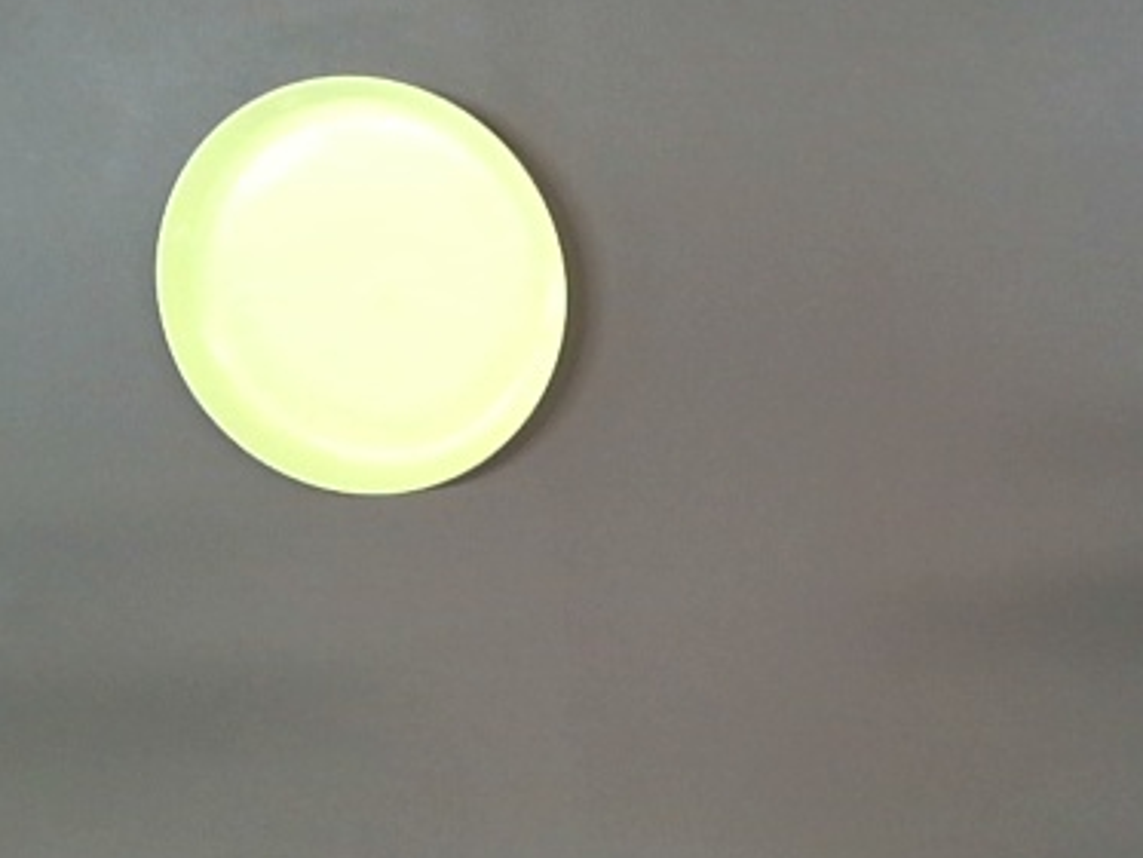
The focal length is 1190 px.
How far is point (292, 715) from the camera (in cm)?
60.1
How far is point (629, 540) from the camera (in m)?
0.57
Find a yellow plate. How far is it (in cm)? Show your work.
Position in the image: (356, 249)
Opposite edges: (361, 78), (361, 491)
Size in pixels = 491 − 78 = 413 px
Physical size ≈ 18.7 cm
Depth = focal length × physical size / size in pixels = 1190 × 18.7 / 413 = 53.9 cm
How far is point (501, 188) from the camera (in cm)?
53.2
